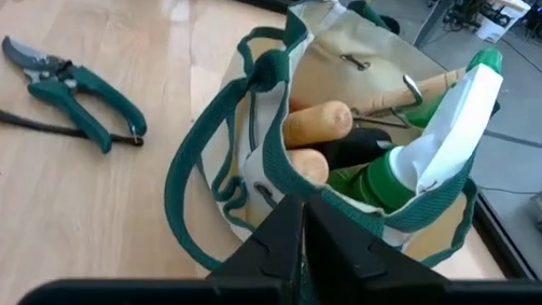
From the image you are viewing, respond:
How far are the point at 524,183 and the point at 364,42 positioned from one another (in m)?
2.556

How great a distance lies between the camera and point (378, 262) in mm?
64

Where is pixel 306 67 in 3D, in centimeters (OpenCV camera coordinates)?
(3.0, -7.2, 29.2)

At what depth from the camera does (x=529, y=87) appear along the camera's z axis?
3.684m

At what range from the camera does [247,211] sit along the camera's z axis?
16.9 cm

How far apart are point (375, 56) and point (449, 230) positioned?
0.484 ft

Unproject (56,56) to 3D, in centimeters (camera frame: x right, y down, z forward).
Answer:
(-20.2, -9.1, 32.2)

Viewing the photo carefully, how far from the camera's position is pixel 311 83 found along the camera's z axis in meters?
0.294

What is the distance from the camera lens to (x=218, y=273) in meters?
0.060

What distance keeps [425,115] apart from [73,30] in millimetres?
350

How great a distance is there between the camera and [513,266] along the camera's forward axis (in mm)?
333

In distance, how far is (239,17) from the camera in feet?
1.712

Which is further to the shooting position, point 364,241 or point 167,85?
point 167,85

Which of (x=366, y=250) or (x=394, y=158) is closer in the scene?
(x=366, y=250)

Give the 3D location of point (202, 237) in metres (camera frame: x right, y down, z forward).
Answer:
(-0.050, 0.061, 0.250)

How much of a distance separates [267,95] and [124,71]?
0.232 meters

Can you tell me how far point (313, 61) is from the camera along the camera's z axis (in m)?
0.290

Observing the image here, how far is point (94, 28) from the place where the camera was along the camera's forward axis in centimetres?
37.3

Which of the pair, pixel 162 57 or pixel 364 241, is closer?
pixel 364 241

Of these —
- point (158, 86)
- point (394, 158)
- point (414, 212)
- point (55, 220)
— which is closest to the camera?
point (414, 212)

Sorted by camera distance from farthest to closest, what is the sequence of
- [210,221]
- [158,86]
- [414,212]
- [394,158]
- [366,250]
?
[158,86] > [210,221] > [394,158] > [414,212] > [366,250]

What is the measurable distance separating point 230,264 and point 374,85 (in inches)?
9.31

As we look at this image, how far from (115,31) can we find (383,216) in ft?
1.203
